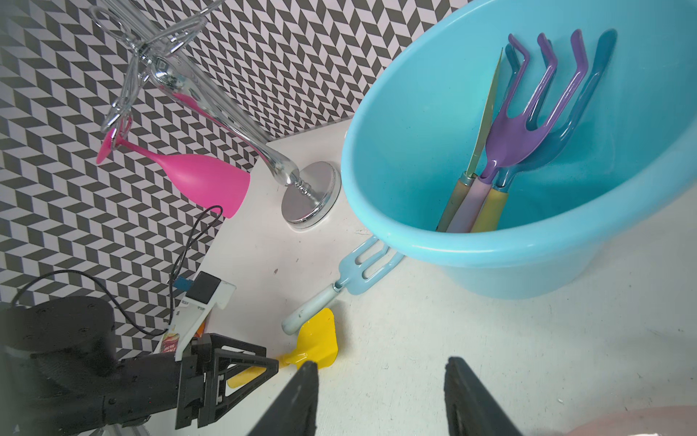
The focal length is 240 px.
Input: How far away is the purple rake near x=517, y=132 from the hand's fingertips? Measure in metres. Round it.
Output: 0.22 metres
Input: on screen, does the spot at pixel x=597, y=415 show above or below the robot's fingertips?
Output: below
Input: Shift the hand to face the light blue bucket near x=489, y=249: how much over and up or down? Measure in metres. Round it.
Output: 0.05 metres right and 0.03 metres up
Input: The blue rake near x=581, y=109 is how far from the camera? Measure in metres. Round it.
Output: 0.18 metres
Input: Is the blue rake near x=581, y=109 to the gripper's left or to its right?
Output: right
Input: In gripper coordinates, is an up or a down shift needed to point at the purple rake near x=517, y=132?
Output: up
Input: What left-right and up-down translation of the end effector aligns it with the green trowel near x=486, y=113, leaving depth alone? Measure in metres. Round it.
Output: 0.11 metres right and 0.08 metres up
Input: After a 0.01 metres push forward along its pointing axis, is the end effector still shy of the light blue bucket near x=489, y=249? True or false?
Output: true
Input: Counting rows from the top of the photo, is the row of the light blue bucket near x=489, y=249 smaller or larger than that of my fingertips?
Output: smaller
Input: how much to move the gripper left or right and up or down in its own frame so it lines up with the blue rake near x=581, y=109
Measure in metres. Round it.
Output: 0.16 metres right and 0.08 metres up
